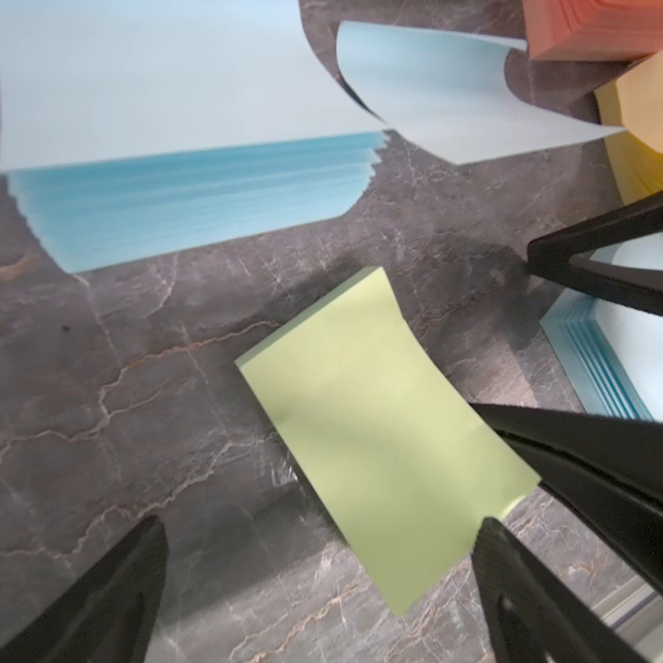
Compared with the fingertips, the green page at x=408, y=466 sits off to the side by 1.0 inches right.
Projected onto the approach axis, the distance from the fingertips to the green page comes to 0.5 inches.
